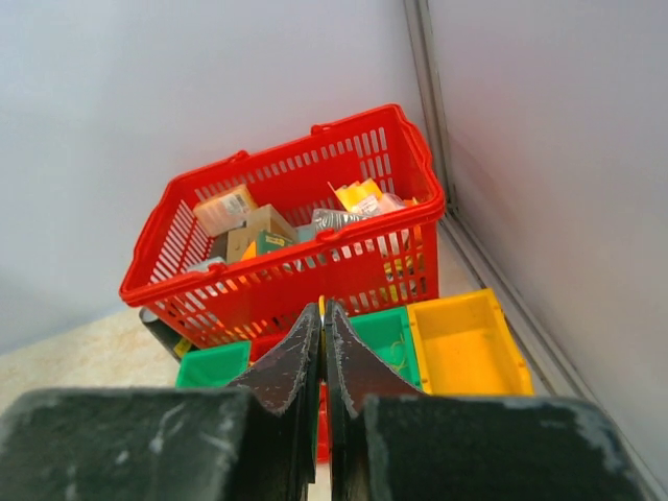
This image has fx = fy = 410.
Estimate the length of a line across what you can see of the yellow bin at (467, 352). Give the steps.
True span ≈ 11.8 cm
Edges: (418, 360), (513, 341)
Span in pixels = √((513 - 418)² + (360 - 341)²) = 97 px
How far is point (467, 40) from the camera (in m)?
0.56
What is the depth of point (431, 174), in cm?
50.9
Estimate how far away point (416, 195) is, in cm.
64.0
